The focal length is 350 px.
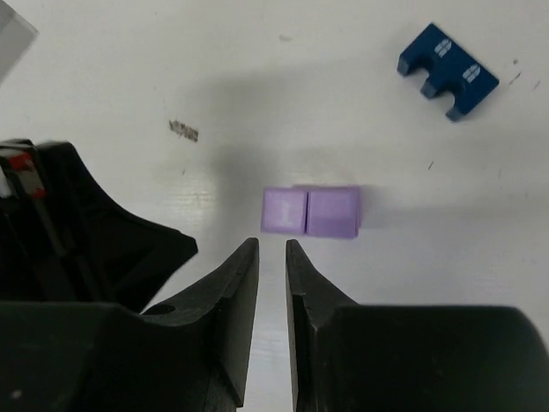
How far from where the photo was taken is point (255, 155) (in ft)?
0.948

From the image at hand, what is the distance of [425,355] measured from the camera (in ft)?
0.101

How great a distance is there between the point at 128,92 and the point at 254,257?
0.259m

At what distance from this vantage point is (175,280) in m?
0.317

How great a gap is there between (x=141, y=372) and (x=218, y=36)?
0.301 metres

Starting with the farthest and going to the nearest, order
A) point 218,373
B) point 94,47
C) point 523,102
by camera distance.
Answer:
point 94,47, point 523,102, point 218,373

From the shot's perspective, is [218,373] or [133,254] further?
[133,254]

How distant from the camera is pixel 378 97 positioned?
260 mm

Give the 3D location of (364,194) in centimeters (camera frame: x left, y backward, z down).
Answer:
(-7.0, -26.7, -0.9)

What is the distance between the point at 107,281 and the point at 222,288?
112mm

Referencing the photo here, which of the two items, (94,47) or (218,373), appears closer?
(218,373)

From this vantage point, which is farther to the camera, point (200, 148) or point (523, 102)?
point (200, 148)

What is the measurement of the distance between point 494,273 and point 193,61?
29.4 cm

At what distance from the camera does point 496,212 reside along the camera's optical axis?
0.242m

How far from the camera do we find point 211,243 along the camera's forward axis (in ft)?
0.999

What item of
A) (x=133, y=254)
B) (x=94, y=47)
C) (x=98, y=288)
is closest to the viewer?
(x=98, y=288)

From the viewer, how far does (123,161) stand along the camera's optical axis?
0.324m

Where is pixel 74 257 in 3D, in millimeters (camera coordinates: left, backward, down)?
(92, -160, 23)

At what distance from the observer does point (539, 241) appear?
0.236m

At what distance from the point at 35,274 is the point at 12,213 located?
0.027 meters

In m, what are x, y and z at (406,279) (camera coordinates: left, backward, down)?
(-0.101, -0.262, 0.056)

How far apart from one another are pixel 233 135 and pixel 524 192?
225 mm

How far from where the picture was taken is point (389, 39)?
0.836 ft
